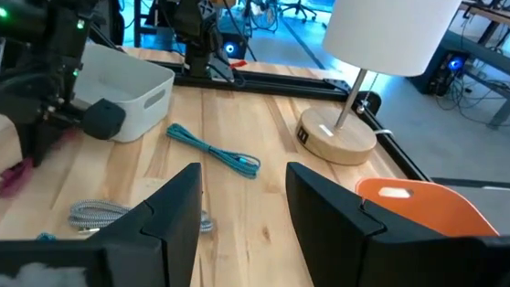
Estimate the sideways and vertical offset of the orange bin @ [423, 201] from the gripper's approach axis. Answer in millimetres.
right by 238, down by 158
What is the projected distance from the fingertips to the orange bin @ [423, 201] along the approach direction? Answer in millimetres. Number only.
215
